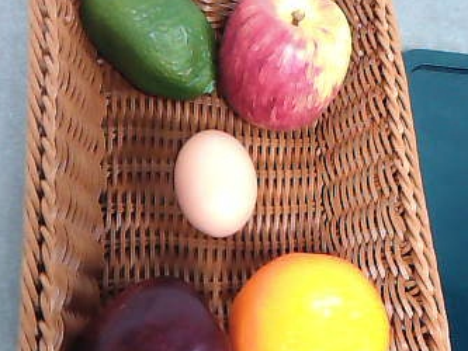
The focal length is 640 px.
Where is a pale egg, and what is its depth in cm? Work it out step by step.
Pixel: (217, 184)
Edges: (216, 131), (216, 237)
Span in pixels = 237 - 131 = 106 px
Physical span ~ 5.7 cm
Distance from the camera = focal length * physical span / span in pixels = 640 * 5.7 / 106 = 34.4 cm
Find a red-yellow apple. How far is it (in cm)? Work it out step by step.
Pixel: (287, 52)
Edges: (223, 39), (345, 75)
Span in pixels = sqrt((345 - 223)**2 + (75 - 39)**2) = 127 px
Physical span ~ 6.8 cm
Distance from the camera = focal length * physical span / span in pixels = 640 * 6.8 / 127 = 34.3 cm
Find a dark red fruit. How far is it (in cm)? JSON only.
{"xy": [158, 350], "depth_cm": 26.9}
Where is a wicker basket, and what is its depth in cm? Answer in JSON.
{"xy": [68, 239], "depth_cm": 29.7}
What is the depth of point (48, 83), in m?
0.300
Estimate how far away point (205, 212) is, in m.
0.323
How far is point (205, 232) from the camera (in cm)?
33.1
